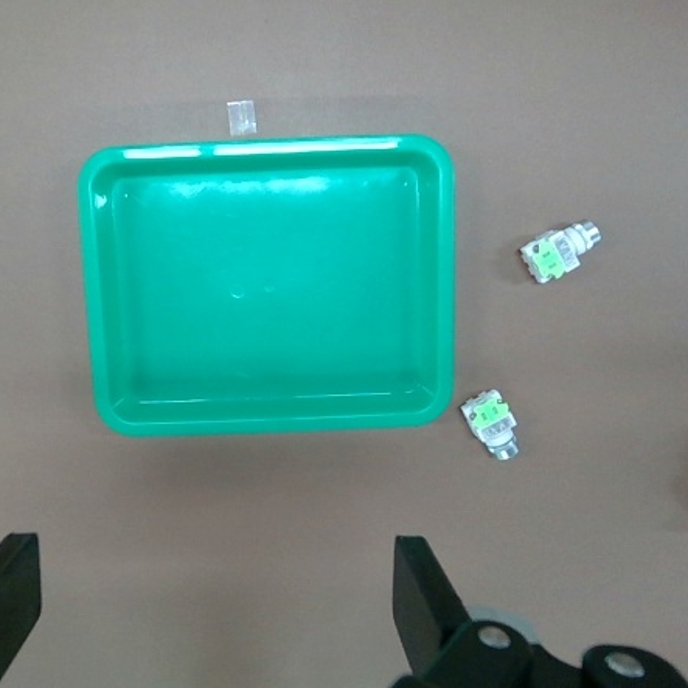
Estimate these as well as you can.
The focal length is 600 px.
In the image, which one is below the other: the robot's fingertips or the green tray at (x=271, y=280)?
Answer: the robot's fingertips
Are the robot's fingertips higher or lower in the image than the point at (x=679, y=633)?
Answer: higher
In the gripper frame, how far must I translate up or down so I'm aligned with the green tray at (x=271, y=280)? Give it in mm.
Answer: up by 66 mm
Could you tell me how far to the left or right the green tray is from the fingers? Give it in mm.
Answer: right by 23 mm
